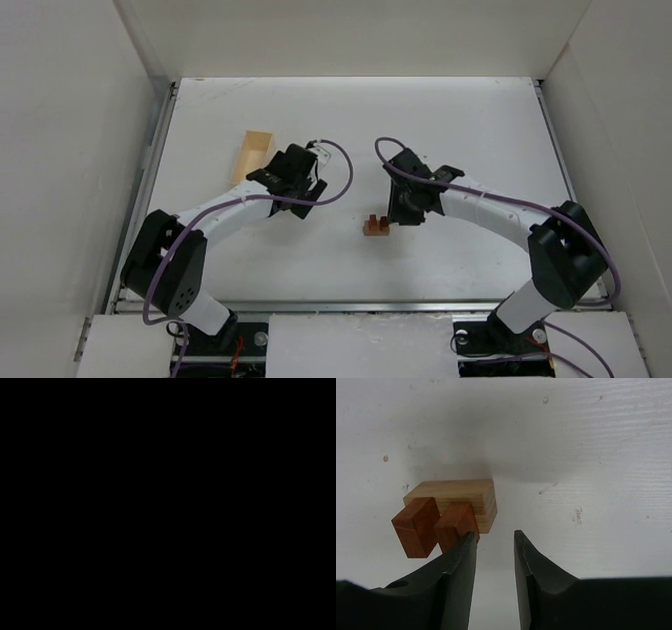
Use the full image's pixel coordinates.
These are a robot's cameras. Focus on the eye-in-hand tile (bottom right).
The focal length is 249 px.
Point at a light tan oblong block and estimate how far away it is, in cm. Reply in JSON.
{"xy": [466, 497], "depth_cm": 16.4}
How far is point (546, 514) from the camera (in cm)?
19.2
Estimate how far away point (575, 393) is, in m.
0.149
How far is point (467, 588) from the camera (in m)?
0.112
